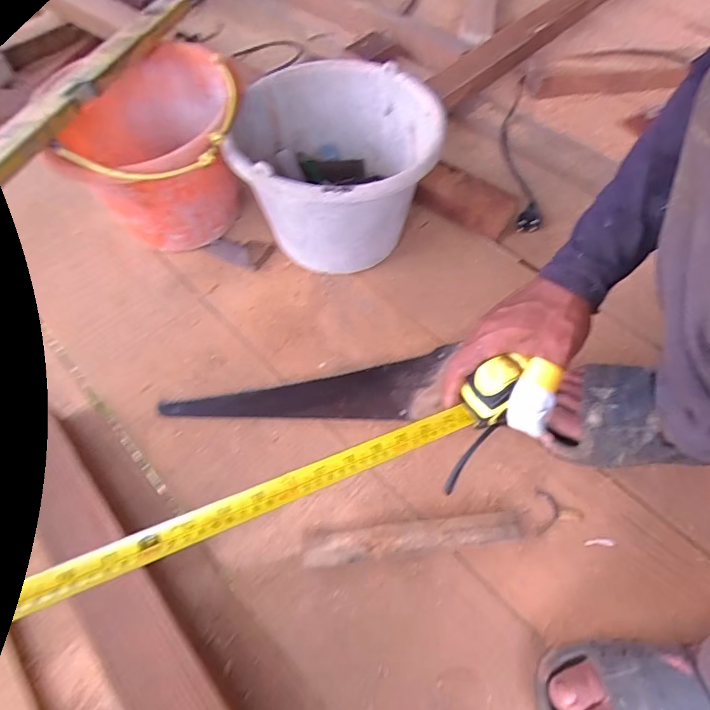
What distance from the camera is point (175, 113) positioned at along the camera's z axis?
2.235 feet

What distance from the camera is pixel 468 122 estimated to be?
2.872 ft

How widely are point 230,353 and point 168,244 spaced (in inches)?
8.10

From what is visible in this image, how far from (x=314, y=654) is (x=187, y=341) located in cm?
40.0

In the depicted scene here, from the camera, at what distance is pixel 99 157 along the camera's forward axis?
65.1 centimetres

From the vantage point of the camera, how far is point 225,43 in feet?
3.359

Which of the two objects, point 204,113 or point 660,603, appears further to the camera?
point 204,113

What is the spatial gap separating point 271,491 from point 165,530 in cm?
7.5

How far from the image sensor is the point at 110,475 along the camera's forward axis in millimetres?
511

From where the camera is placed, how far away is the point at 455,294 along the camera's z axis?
66.8cm

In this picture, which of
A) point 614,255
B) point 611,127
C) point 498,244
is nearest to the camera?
point 614,255

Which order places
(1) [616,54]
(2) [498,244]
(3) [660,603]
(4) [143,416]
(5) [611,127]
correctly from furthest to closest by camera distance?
1. (1) [616,54]
2. (5) [611,127]
3. (2) [498,244]
4. (4) [143,416]
5. (3) [660,603]

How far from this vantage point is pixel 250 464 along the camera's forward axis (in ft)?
1.772

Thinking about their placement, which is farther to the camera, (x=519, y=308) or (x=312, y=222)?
(x=312, y=222)

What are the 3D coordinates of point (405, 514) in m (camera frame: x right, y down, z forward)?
(0.056, 0.178, 0.512)

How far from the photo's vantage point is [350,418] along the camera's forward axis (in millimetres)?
557

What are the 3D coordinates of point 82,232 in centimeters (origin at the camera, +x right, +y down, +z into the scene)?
(-41.9, -18.8, 70.4)

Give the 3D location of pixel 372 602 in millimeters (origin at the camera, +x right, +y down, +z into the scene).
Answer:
(18, 251, 463)

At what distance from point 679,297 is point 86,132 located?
721 millimetres

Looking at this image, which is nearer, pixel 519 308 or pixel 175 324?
pixel 519 308

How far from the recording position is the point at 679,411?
0.442 metres

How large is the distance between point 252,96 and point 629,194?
477 millimetres

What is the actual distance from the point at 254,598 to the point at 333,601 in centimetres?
8.1
